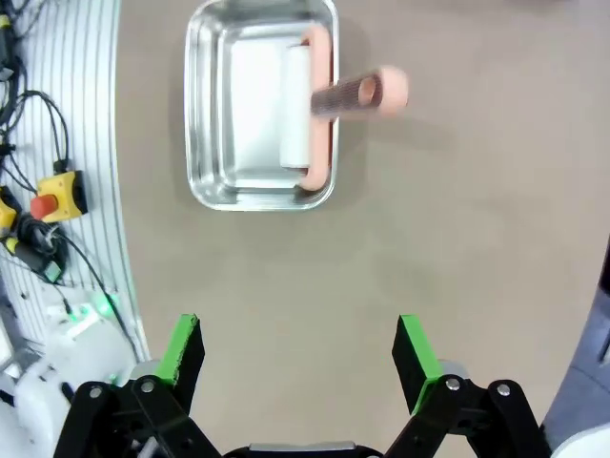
<question>How far does the table near [457, 219] sit from the spot at pixel [63, 253] (millimeters)? A rough figure will do. Don't use digits.</question>
<answer>Six hundred sixty-two millimetres</answer>
<question>Estimate the true distance between the spot at pixel [70, 199] and the spot at pixel [386, 239]. I need it in millimeters. A rough figure will do. Don't use digits.</question>
<answer>Four hundred ninety-four millimetres</answer>
<question>Depth-wise, which is further back, the table near [457, 219] or the spot at pixel [324, 157]?</question>
<answer>The table near [457, 219]</answer>
